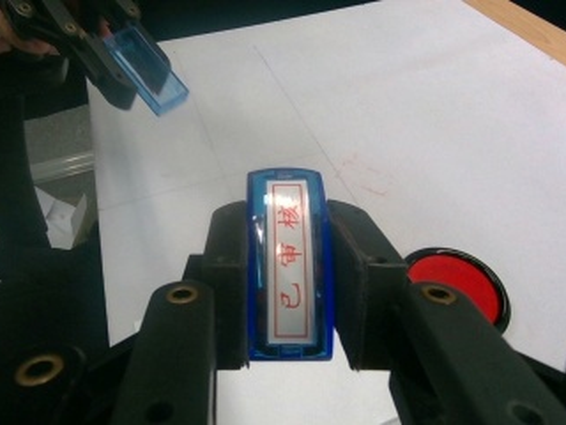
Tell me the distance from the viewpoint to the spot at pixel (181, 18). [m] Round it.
Around 0.50 m
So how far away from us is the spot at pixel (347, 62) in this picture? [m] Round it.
Around 0.43 m
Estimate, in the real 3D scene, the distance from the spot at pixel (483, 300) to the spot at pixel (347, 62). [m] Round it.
Around 0.29 m
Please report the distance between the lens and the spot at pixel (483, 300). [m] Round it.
Around 0.25 m
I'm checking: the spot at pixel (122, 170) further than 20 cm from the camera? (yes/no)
Yes
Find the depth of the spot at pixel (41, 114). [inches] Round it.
Around 52 in
